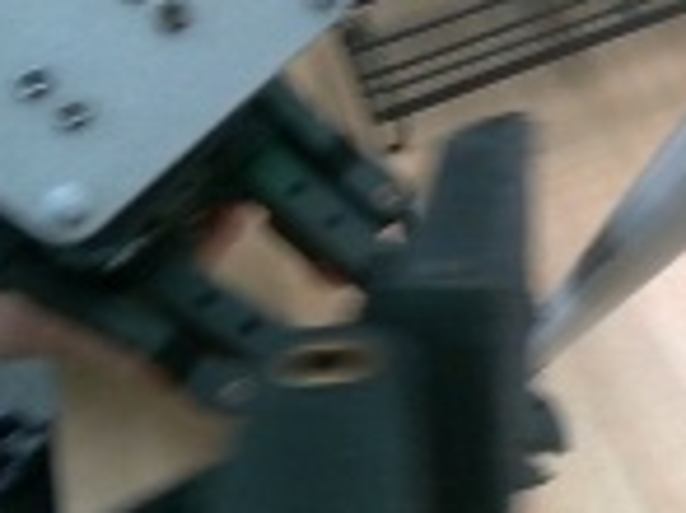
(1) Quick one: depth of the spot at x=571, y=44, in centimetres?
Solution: It's 34.2 cm away.
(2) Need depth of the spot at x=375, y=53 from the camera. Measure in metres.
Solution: About 0.399 m from the camera.
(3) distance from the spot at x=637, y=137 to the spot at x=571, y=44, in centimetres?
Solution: Close to 4.1 cm.
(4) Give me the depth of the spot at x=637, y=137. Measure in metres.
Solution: Close to 0.349 m.
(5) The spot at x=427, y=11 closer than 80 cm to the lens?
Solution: Yes
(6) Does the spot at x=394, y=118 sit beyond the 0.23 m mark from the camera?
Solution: Yes
